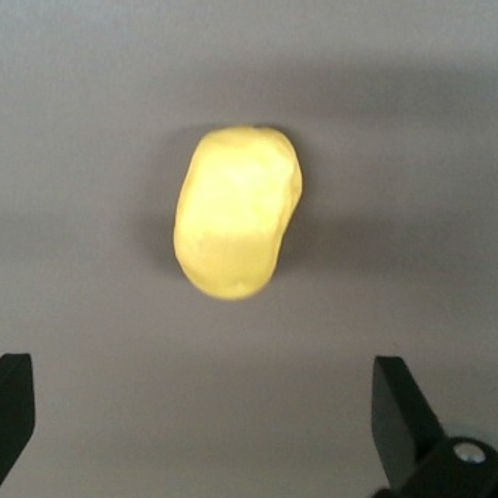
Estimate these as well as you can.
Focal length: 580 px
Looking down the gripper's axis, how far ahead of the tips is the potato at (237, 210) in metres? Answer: 0.11
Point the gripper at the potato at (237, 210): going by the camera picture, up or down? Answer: up
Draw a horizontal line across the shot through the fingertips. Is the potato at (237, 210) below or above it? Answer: above
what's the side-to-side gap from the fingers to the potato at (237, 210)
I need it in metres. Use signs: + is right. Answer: +0.01
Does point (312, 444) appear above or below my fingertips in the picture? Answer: below
